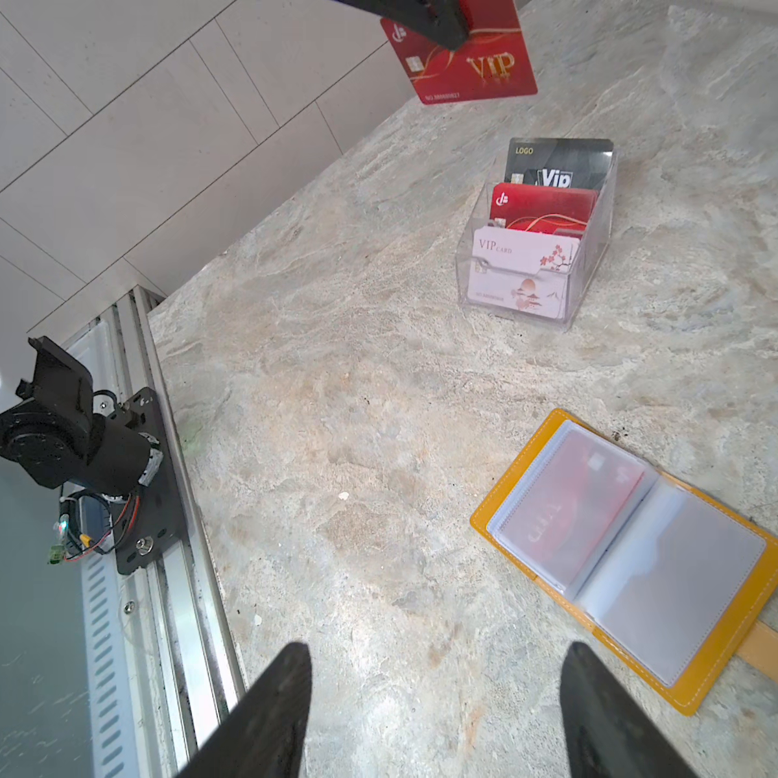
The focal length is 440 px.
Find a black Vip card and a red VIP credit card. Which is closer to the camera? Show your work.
Black Vip card: at (566, 163), depth ~ 35.2 cm
Red VIP credit card: at (484, 71), depth ~ 25.0 cm
Compare the depths: 25.0 < 35.2
Closer: red VIP credit card
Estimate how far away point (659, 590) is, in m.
0.256
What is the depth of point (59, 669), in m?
0.386
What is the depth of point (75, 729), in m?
0.355
